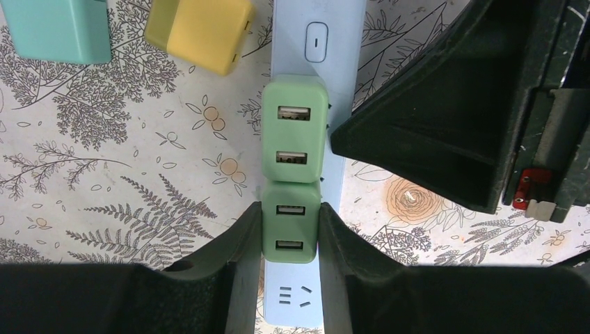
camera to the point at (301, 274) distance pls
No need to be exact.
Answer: 20 cm
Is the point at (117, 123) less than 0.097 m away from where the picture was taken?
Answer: no
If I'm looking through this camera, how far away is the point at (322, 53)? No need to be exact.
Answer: 15 cm
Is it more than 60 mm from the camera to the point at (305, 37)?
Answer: yes
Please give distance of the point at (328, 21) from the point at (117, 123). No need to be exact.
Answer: 15 cm
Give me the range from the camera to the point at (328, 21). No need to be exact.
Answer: 14 cm
